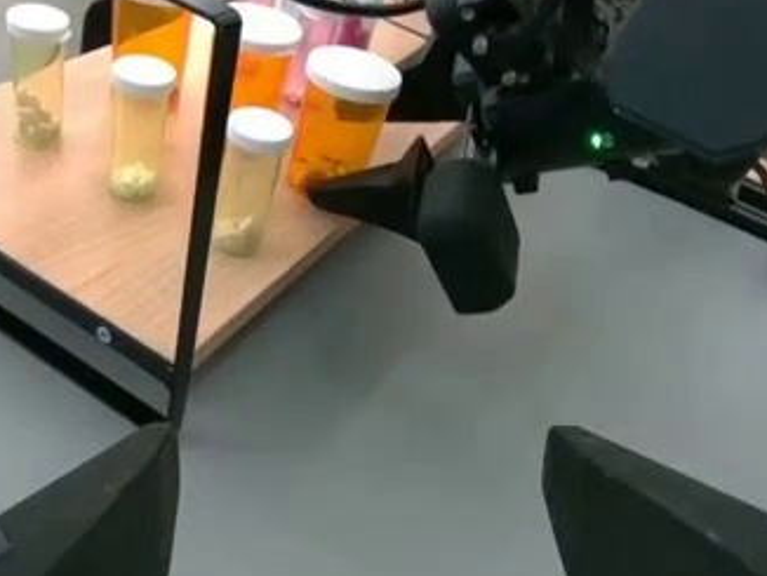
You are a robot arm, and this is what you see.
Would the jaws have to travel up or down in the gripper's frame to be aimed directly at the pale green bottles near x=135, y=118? up
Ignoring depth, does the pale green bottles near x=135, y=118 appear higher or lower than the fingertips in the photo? higher
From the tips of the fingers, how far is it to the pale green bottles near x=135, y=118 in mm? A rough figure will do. 258 millimetres
